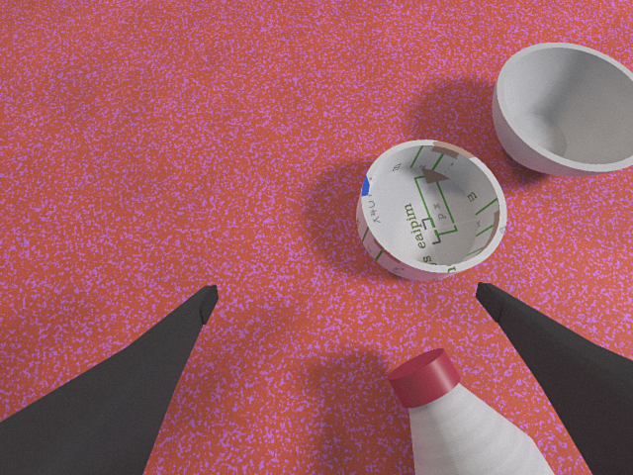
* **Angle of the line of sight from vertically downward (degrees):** 19
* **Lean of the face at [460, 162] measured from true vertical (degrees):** 2
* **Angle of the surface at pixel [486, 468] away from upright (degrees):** 64
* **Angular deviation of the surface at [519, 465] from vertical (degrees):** 57
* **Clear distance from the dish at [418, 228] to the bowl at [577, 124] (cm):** 2.2
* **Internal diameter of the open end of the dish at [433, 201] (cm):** 7.4
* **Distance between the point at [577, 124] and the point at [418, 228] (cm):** 13.9
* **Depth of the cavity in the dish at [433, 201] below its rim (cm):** 2.4
